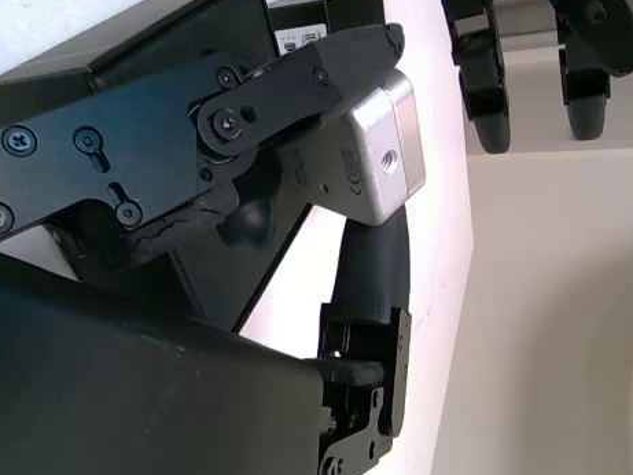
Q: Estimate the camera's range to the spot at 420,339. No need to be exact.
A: 0.60 m
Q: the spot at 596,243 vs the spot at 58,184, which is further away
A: the spot at 596,243
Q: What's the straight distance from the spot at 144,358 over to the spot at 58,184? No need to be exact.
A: 0.03 m
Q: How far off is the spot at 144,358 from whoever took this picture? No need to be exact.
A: 0.07 m
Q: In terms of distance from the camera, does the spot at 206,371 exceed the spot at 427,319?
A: no
